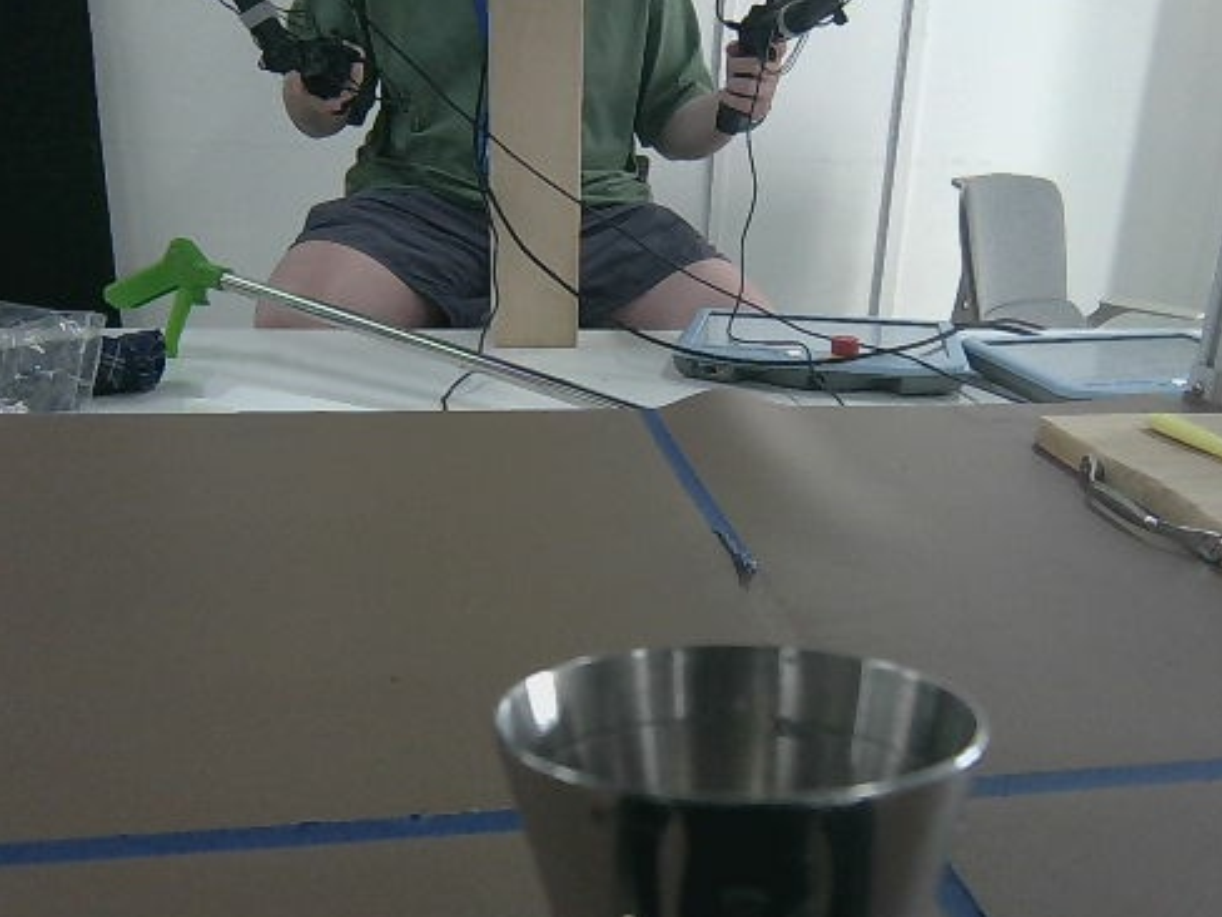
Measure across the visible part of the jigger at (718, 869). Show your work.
Real span ≈ 5.8 cm
Edges: (537, 869), (940, 869)
Span in pixels = 940 − 537 = 403 px
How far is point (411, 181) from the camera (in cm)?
161.4
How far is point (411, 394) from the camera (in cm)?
109.4
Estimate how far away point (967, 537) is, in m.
0.533
